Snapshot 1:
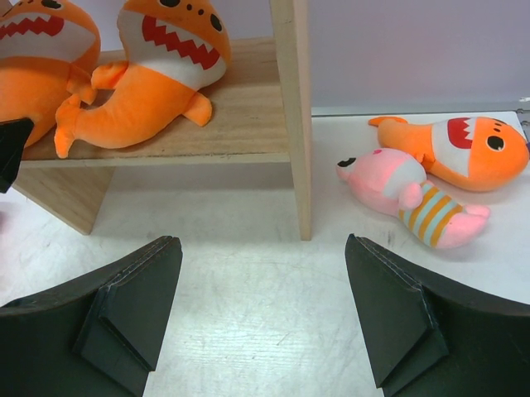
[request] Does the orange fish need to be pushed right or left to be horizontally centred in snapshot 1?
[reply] Left
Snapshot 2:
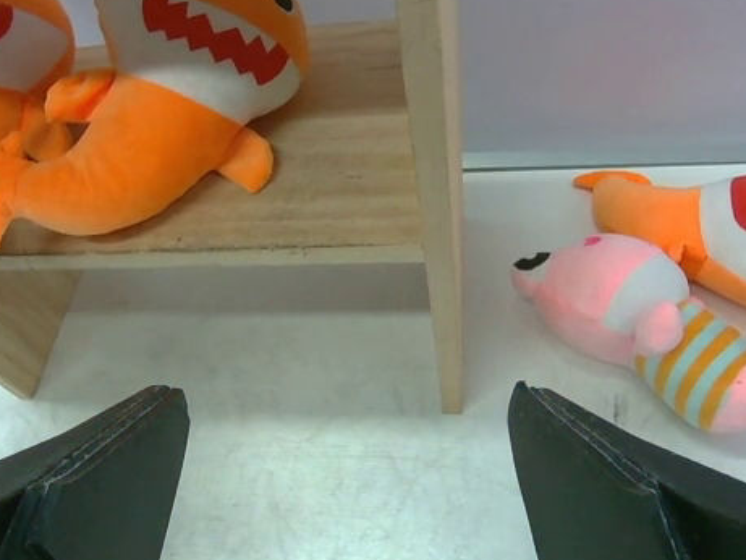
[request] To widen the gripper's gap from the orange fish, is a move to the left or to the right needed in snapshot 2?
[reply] Right
